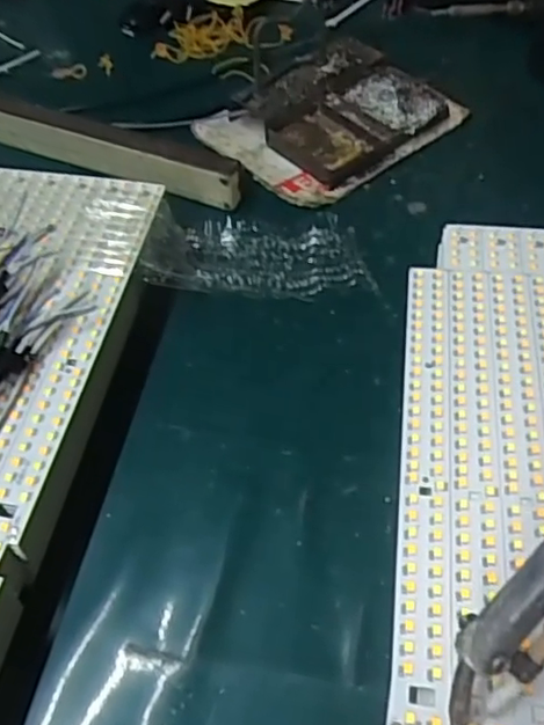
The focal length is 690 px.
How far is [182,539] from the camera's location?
29.0cm

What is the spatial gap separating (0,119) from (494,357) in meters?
0.349

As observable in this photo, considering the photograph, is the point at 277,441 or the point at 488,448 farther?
the point at 277,441

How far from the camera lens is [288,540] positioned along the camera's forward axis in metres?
0.291

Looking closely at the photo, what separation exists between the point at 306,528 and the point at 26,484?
0.115m

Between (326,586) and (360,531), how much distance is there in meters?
0.028

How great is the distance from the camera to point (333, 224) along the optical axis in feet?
1.306

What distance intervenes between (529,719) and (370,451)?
126mm

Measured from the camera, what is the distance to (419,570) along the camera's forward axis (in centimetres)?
24.7

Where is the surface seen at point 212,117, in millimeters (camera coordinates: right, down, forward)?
(-41, -169, 468)

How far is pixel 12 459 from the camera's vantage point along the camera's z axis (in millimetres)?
271

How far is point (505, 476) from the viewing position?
0.872 feet

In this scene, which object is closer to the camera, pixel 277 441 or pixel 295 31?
pixel 277 441

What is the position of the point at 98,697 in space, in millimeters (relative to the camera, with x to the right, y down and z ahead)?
(-64, 123, 256)

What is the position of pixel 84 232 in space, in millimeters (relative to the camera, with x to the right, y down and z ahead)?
(-97, -67, 349)

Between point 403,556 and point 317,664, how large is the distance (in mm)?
53

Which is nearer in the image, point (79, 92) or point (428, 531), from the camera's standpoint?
point (428, 531)

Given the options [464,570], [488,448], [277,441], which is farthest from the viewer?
[277,441]

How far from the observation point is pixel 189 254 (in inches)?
14.59

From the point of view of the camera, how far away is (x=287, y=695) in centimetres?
25.5

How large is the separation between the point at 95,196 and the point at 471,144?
0.250 m

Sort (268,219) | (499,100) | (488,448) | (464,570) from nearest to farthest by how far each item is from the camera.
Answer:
(464,570), (488,448), (268,219), (499,100)

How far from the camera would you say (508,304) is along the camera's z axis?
0.318 m
